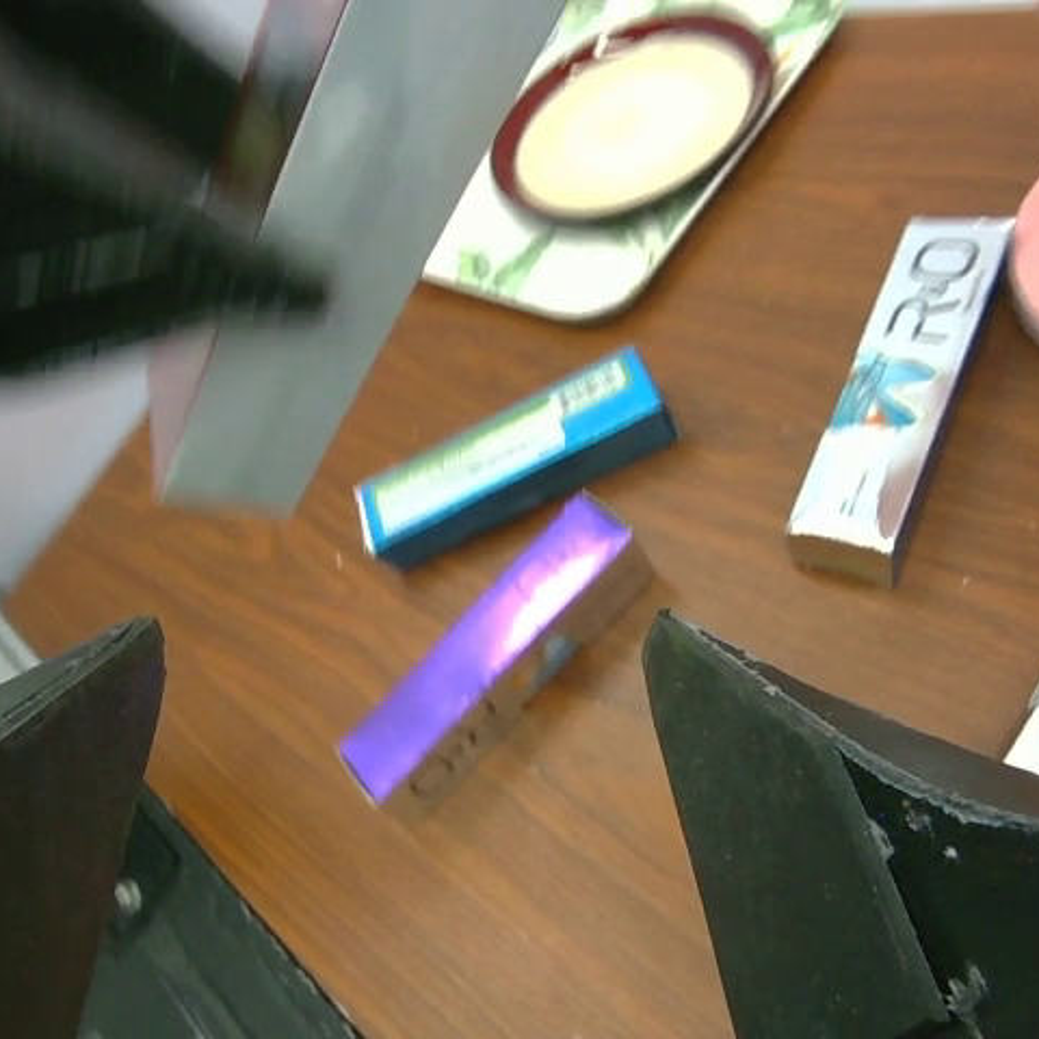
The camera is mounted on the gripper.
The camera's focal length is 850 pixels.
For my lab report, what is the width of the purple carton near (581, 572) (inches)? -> The purple carton near (581, 572) is roughly 2.3 inches across.
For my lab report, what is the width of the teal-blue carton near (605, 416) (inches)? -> The teal-blue carton near (605, 416) is roughly 2.3 inches across.
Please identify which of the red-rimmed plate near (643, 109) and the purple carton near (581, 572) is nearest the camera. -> In this photo, of the red-rimmed plate near (643, 109) and the purple carton near (581, 572), the one closer to the camera is the purple carton.
